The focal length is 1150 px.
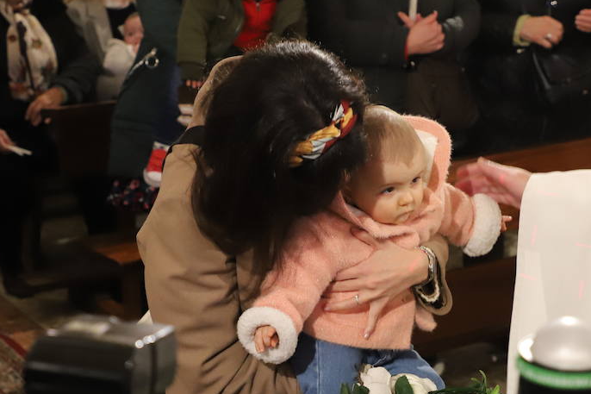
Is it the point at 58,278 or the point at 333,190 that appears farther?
the point at 58,278

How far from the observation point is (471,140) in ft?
16.9

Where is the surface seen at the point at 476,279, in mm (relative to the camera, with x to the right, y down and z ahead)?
(705, 321, 4431)

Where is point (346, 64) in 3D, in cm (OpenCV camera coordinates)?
(21, -53, 463)

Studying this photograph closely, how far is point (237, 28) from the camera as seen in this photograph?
4.31m

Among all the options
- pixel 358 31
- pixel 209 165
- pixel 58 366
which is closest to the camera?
pixel 58 366

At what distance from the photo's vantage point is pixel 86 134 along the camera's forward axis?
5223 millimetres

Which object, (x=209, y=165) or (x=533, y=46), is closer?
(x=209, y=165)

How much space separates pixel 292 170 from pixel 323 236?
0.25 metres

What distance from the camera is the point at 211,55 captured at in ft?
14.4

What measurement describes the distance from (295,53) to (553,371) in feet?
4.24

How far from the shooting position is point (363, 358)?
2525mm

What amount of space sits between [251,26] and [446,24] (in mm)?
833

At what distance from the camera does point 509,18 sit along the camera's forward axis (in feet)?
16.2

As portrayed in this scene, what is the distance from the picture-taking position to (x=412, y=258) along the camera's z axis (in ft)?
8.16

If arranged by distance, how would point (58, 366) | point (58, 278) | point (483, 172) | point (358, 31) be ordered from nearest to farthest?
1. point (58, 366)
2. point (483, 172)
3. point (358, 31)
4. point (58, 278)

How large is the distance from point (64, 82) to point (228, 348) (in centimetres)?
344

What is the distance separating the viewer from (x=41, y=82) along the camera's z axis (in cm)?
549

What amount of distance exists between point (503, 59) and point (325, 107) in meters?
3.03

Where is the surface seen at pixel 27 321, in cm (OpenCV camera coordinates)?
(-121, 56, 518)

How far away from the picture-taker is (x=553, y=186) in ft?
8.93

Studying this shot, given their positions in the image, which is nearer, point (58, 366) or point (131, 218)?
point (58, 366)

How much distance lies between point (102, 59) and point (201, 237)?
3.71 m
